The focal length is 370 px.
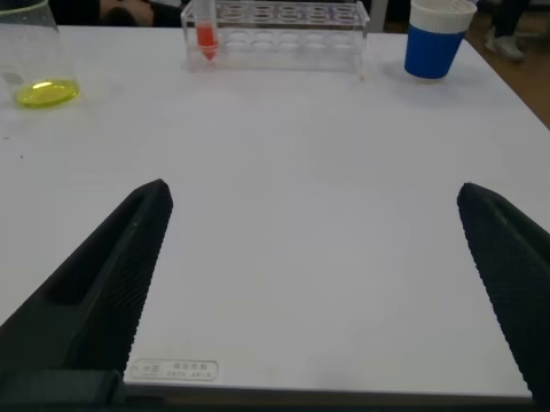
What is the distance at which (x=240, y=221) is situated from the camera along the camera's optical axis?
0.31 metres

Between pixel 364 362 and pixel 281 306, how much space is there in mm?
64

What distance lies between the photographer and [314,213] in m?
0.32

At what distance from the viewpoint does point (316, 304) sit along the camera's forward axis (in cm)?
25.1

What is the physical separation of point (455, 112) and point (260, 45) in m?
0.28

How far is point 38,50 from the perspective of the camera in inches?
16.07

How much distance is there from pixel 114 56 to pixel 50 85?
146 millimetres

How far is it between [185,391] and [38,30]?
0.40 metres

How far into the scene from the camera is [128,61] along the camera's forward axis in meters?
0.54

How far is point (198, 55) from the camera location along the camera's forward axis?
534 millimetres

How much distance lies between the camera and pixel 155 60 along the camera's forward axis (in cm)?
54.4

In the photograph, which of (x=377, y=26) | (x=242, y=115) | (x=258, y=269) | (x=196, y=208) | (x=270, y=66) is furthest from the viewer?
(x=377, y=26)

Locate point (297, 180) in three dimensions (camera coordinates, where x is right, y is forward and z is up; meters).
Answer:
(0.021, 0.348, 0.024)

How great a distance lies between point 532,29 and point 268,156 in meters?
3.44

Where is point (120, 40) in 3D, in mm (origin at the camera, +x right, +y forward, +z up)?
(-244, 597, 263)

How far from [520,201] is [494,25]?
272.4 cm

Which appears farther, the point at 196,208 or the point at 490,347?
the point at 196,208

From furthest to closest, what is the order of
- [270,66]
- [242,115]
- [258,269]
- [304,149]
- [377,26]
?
[377,26], [270,66], [242,115], [304,149], [258,269]

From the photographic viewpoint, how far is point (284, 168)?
0.36m

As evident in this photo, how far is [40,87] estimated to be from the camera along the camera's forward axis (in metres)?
0.43

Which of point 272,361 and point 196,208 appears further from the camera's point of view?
point 196,208

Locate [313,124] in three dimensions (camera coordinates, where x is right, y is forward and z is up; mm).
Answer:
(44, 418, 92)

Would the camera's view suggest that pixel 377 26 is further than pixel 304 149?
Yes
